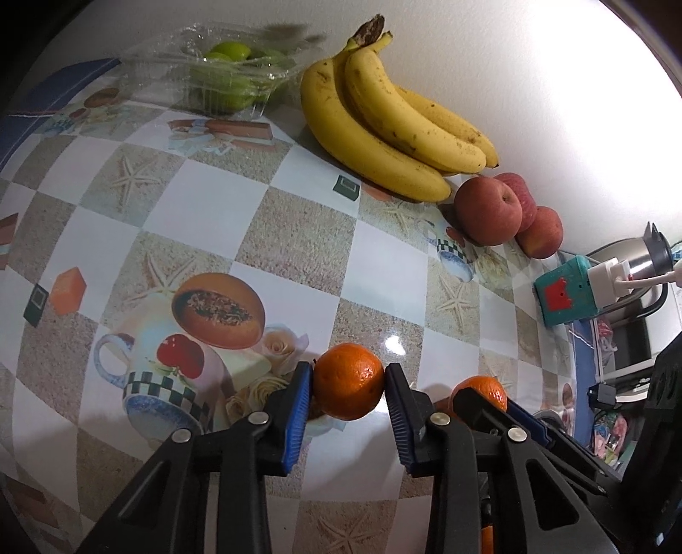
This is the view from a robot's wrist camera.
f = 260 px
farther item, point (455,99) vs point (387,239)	Point (455,99)
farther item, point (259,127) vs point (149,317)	Point (259,127)
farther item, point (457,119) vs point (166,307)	Point (457,119)
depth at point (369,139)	7 in
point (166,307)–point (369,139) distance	7 in
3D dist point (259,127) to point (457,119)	7 in
